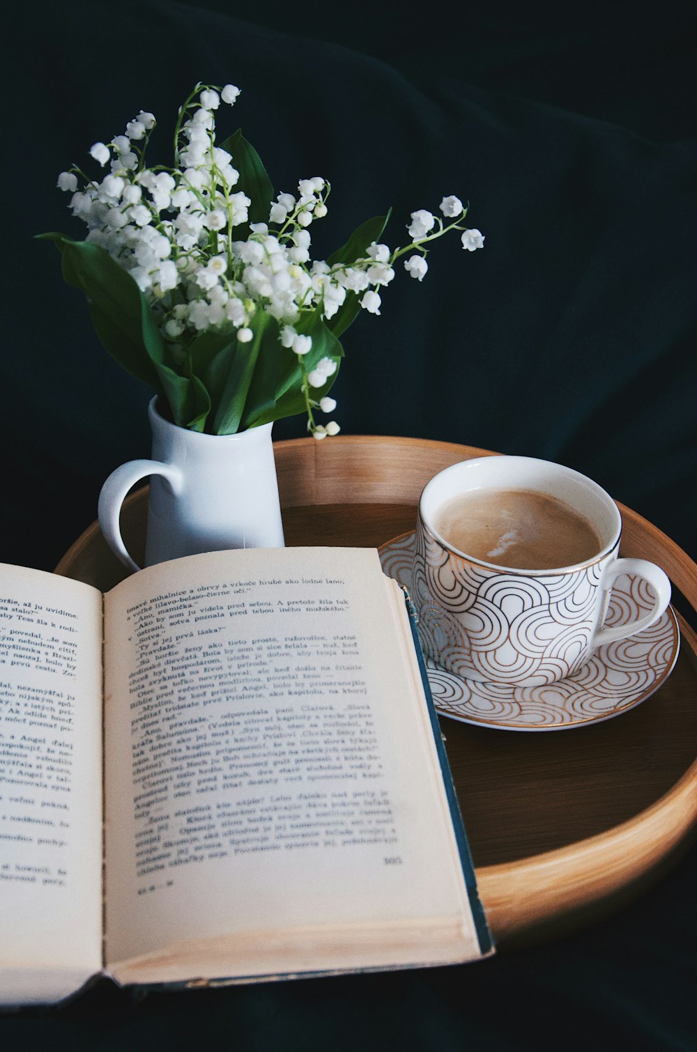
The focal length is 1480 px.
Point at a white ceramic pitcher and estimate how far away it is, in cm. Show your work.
Pixel: (198, 493)
Endpoints: (99, 511), (276, 481)
Apparent size = sqrt((276 - 99)^2 + (511 - 481)^2) = 180 px
Real size ≈ 9.2 cm
Distance from the camera = focal length * real size / apparent size = 1480 * 9.2 / 180 = 75.6 cm
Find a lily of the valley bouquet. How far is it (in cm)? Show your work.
Pixel: (224, 274)
Endpoints: (60, 185), (338, 334)
Apparent size = sqrt((338 - 60)^2 + (334 - 185)^2) = 315 px
Real size ≈ 15.1 cm
Distance from the camera = focal length * real size / apparent size = 1480 * 15.1 / 315 = 70.9 cm
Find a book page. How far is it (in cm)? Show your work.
Pixel: (266, 753)
Endpoints: (238, 551), (292, 924)
Apparent size = sqrt((292 - 238)^2 + (924 - 551)^2) = 377 px
Real size ≈ 16.6 cm
Distance from the camera = focal length * real size / apparent size = 1480 * 16.6 / 377 = 65.2 cm
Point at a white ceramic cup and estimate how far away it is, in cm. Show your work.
Pixel: (513, 598)
Endpoints: (414, 568), (668, 602)
Apparent size = sqrt((668 - 414)^2 + (602 - 568)^2) = 256 px
Real size ≈ 12.9 cm
Distance from the camera = focal length * real size / apparent size = 1480 * 12.9 / 256 = 74.6 cm
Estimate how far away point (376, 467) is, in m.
0.93
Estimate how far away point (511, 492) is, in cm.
79.8
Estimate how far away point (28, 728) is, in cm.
66.2
